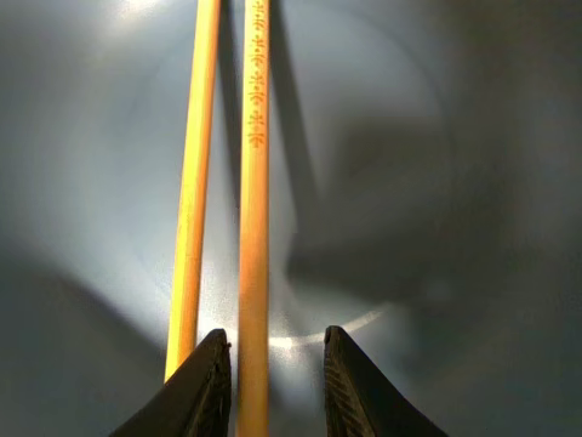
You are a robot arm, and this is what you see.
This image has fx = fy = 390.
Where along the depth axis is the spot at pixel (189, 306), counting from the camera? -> 3.9 inches
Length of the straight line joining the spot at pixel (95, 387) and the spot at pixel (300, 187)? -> 3.7 inches
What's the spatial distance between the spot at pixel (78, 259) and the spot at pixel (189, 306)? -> 2.7 inches
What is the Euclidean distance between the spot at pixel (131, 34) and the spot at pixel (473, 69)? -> 4.5 inches
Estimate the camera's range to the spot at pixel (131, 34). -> 5.4 inches
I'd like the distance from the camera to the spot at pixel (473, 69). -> 4.8 inches
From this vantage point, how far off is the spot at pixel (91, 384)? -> 4.8 inches
